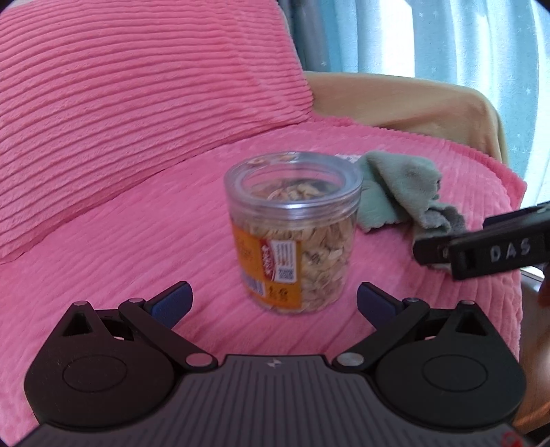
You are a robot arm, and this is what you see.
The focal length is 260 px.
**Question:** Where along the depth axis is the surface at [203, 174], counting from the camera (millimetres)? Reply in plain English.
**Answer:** In this image, the depth of the surface at [203, 174] is roughly 403 millimetres.

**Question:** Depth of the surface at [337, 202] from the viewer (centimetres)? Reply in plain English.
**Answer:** From where the picture was taken, the surface at [337, 202] is about 13.8 centimetres away.

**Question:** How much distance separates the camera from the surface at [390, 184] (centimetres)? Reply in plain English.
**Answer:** Looking through the camera, the surface at [390, 184] is about 23.4 centimetres away.

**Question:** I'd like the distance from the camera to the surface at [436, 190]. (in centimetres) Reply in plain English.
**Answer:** Measured from the camera, the surface at [436, 190] is 19.9 centimetres away.

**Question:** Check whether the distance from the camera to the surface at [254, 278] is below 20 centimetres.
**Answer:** yes

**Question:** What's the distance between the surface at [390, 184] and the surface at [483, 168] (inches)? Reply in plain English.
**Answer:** The direct distance between the surface at [390, 184] and the surface at [483, 168] works out to 15.3 inches.

